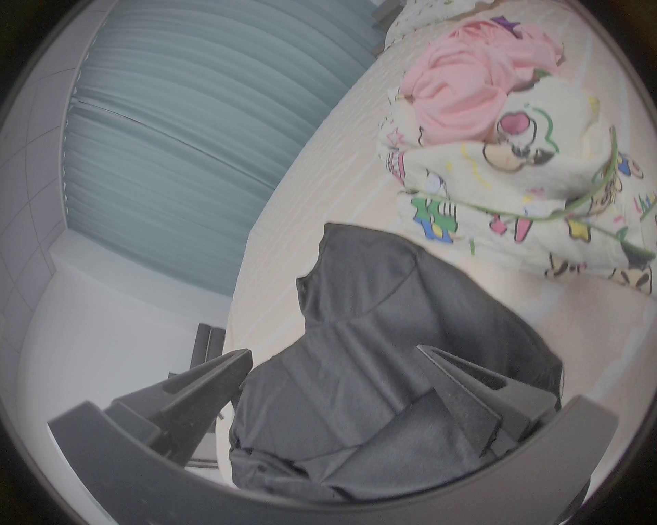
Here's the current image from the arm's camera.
From the viewpoint of this photo, pixel (260, 291) is 20.1 inches away.
The extra depth of pixel (213, 164) over pixel (263, 398) is 34.6 inches.
The depth at pixel (239, 337) is 21.6 inches.
In camera coordinates, pixel (206, 328) has a depth of 69.1 inches.
The Euclidean distance from pixel (213, 164) to pixel (249, 192) measures 15.5 inches.
